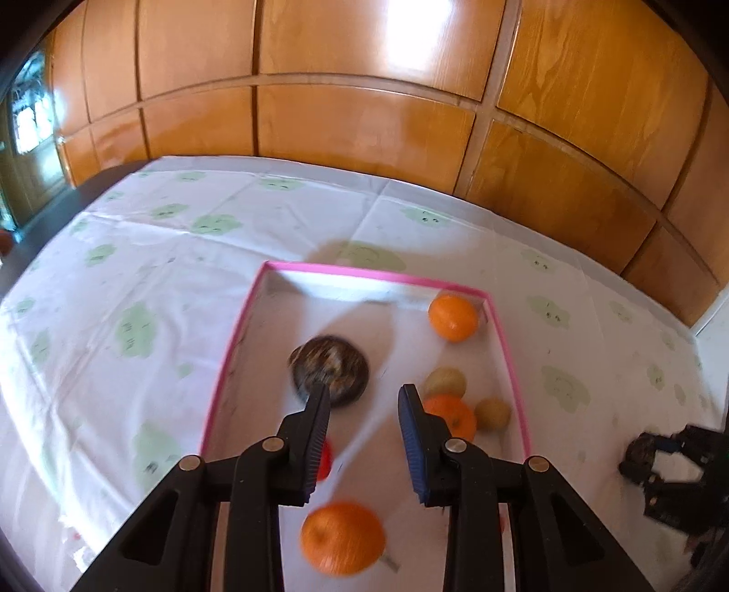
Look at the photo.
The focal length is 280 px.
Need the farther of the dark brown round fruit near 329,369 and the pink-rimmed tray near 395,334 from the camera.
the pink-rimmed tray
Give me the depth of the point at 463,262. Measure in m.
about 0.288 metres
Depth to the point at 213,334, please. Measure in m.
about 0.192 metres
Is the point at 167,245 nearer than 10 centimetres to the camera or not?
no
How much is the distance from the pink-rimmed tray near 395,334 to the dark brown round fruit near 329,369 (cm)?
about 7.2 centimetres
